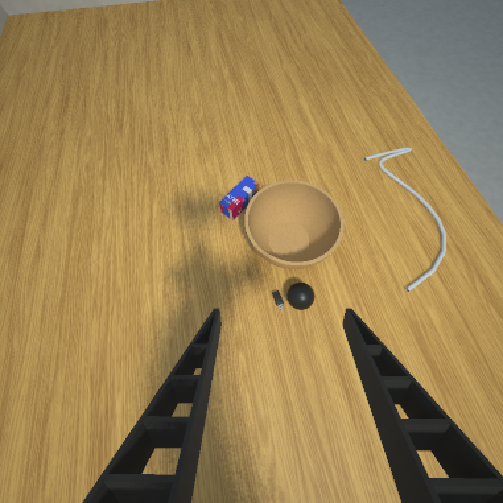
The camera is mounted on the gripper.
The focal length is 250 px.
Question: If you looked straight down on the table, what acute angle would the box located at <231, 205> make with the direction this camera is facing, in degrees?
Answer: 42°

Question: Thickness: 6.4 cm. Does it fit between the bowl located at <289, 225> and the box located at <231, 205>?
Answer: No

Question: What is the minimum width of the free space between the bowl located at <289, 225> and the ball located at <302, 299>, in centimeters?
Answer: 1.9 cm

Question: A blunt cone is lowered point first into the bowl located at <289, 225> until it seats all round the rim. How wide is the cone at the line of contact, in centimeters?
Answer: 13.3 cm

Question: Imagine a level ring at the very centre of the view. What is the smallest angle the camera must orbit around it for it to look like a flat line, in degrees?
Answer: 66°

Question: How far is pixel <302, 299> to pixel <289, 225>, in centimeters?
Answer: 14.2 cm

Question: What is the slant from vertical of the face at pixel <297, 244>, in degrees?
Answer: 90°

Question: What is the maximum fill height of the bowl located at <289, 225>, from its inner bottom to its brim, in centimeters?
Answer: 6.6 cm

